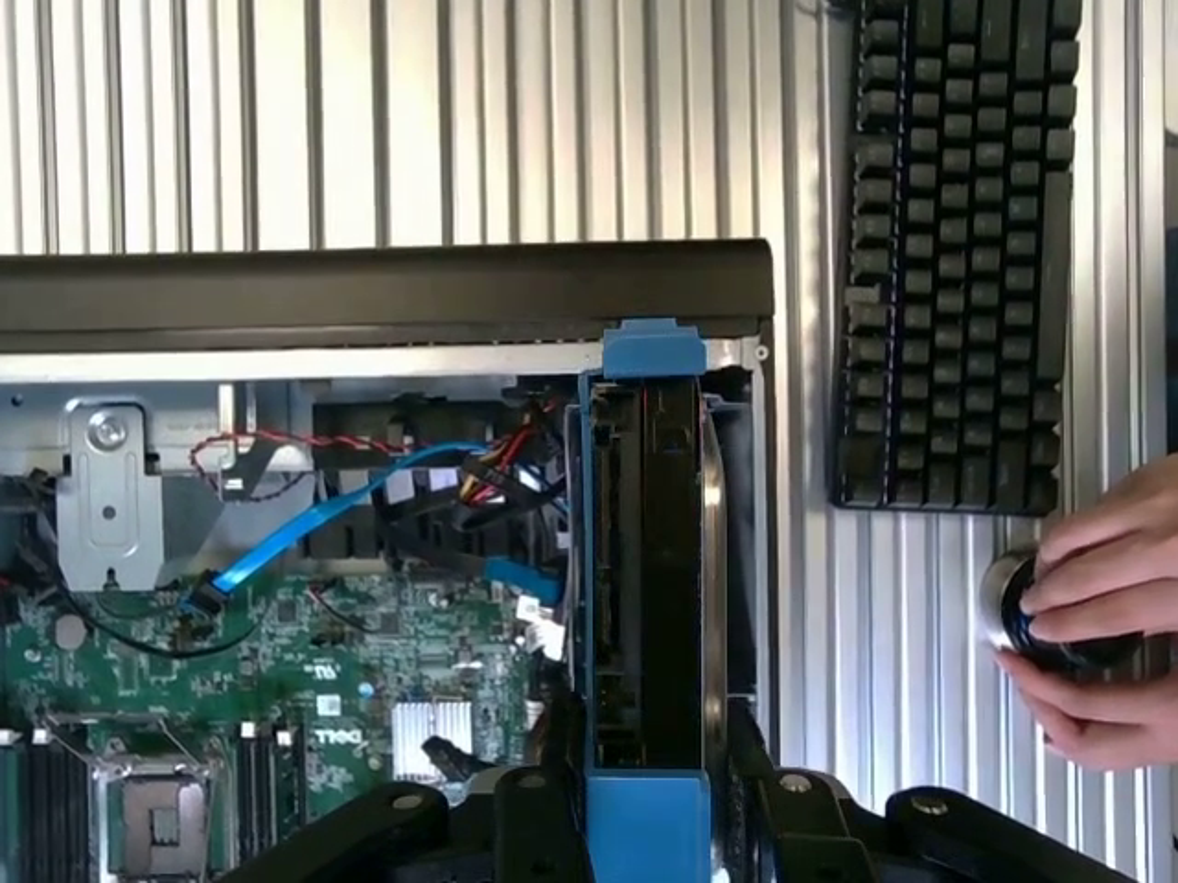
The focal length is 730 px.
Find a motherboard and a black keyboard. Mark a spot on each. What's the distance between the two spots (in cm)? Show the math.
Motherboard: pixel (181, 764), depth ≈ 41.1 cm
Black keyboard: pixel (963, 142), depth ≈ 39.7 cm
Difference across the image ≈ 56.4 cm
Depth difference = 41.1 - 39.7 = 1.4 cm
Straight-line distance = √(difference across the image² + depth difference²) = √(56.4² + 1.4²) = 56.4 cm
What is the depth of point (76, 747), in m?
0.398
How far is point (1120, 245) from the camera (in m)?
0.426
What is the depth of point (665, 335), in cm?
13.6
